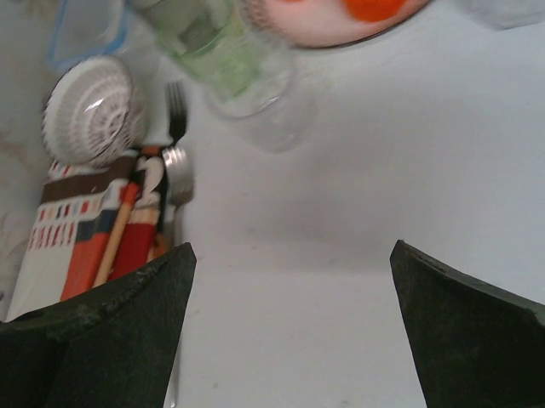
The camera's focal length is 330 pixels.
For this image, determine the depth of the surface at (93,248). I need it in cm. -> 30.1 cm.
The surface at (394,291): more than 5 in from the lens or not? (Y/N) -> Y.
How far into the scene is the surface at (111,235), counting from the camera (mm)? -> 300 mm.
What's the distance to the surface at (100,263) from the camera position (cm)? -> 29.4 cm.
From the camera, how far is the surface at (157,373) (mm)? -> 107 mm.
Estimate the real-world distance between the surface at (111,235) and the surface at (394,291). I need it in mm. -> 243 mm.
